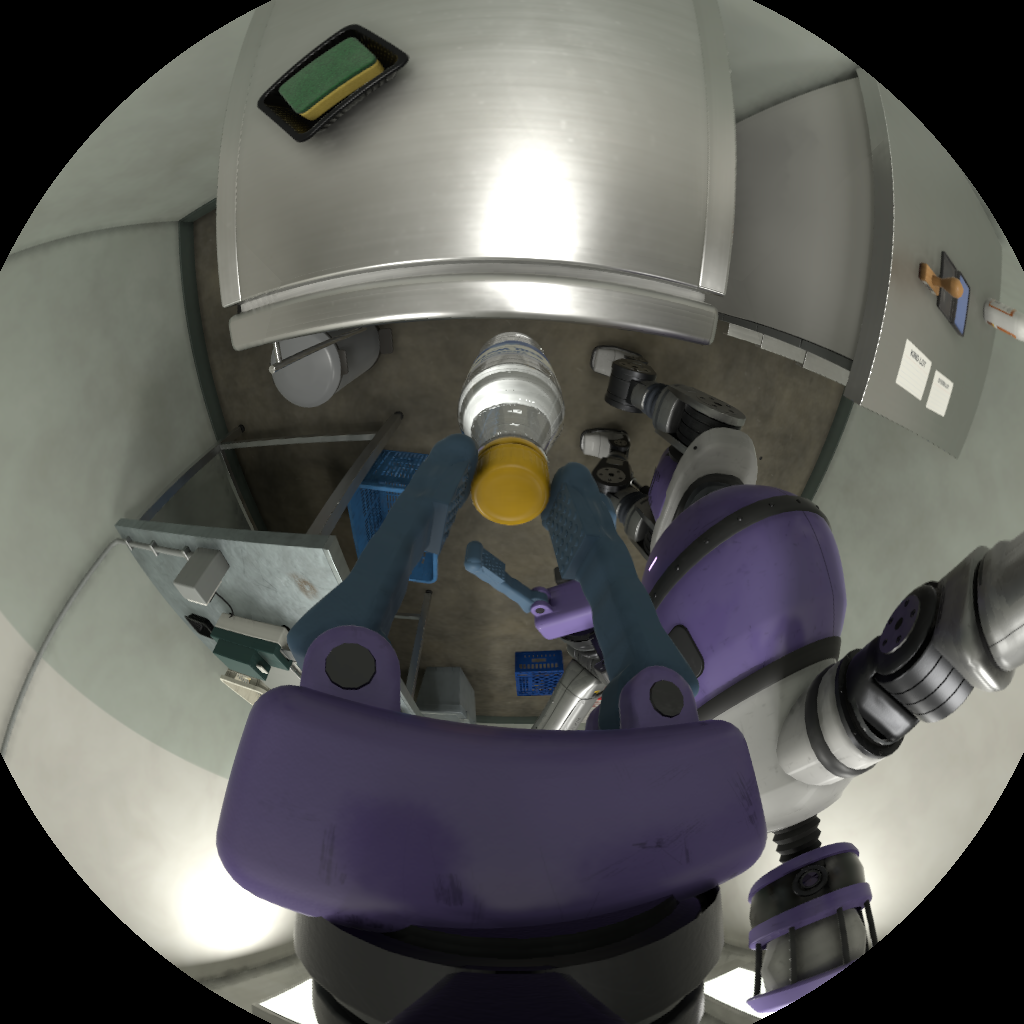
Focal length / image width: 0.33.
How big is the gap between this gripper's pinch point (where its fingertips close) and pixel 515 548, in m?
1.571

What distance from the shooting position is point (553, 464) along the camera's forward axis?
1.400 m

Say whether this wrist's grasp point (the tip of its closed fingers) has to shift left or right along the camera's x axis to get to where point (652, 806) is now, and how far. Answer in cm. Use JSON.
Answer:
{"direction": "right", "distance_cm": 2.0}

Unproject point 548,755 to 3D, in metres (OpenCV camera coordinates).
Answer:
(0.005, 0.033, 0.038)

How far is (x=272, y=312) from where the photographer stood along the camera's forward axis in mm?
279

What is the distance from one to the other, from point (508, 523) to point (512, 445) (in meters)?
0.031

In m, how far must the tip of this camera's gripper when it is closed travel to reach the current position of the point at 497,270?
0.276

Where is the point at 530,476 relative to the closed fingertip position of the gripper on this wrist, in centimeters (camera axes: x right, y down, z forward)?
(0.7, -0.1, -1.2)

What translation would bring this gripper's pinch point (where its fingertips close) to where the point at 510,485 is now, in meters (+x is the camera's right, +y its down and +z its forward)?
(0.000, 0.003, -0.010)

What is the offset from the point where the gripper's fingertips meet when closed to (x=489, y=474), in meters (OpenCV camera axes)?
(-0.008, -0.001, -0.013)

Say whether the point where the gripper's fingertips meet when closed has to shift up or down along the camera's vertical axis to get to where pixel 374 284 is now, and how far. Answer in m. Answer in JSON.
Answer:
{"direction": "up", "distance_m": 0.223}

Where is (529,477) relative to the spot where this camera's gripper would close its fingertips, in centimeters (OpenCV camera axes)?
(0.7, 0.0, -1.2)

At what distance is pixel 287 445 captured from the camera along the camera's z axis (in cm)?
131.8

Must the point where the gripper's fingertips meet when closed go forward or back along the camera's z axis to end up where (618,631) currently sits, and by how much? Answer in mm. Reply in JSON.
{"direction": "back", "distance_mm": 51}

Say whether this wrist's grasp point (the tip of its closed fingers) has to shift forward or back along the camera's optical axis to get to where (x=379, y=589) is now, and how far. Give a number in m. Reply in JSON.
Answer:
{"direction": "back", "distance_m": 0.067}

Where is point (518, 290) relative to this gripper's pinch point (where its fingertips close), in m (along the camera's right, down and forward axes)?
(0.007, -0.207, 0.153)

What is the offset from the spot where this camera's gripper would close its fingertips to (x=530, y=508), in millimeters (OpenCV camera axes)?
(8, 11, -3)

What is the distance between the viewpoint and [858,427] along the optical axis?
3.320 feet

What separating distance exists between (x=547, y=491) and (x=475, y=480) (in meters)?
0.027

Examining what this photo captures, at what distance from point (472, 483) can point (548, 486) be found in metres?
0.028
